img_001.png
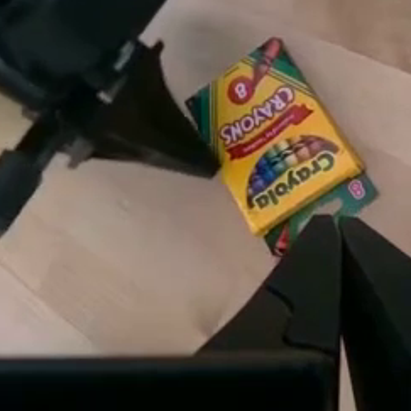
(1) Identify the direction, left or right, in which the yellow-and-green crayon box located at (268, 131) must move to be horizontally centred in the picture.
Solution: Left
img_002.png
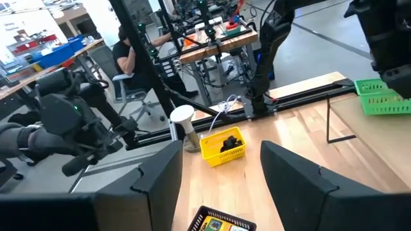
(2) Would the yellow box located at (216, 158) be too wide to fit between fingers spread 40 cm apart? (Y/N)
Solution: N
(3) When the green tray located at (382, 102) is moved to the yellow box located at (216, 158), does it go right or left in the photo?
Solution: Left
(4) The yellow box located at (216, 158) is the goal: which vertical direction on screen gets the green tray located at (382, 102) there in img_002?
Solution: Down
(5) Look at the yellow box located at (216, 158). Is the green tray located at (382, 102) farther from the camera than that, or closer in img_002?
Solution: Closer
